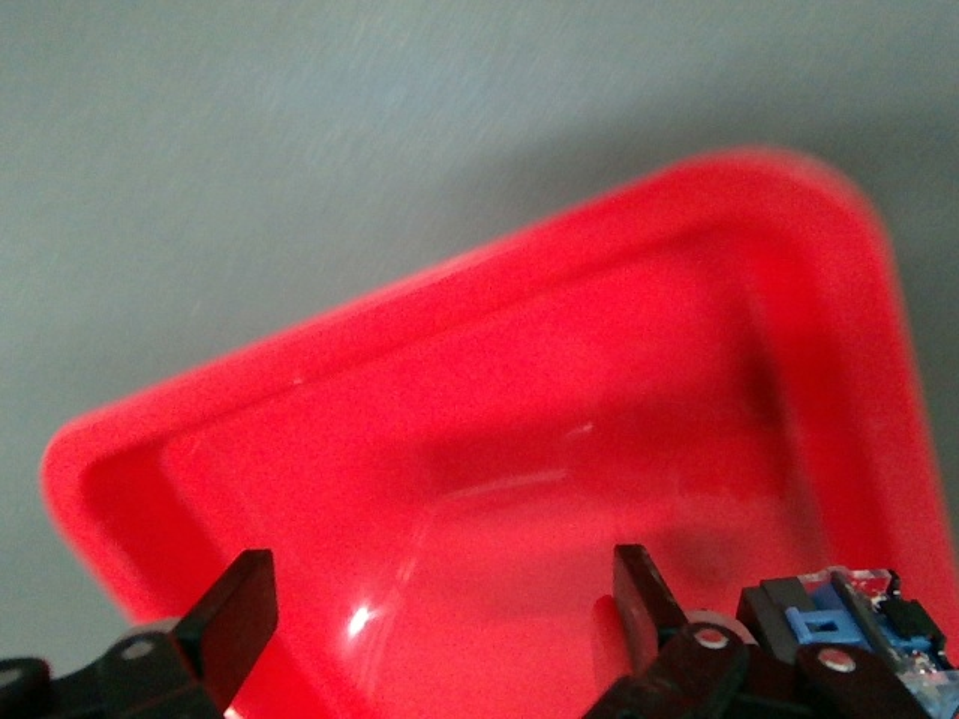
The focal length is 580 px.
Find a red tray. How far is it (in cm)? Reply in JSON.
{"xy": [523, 390], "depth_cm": 18.5}
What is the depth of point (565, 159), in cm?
15.6
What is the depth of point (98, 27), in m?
0.163
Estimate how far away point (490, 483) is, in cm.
20.1
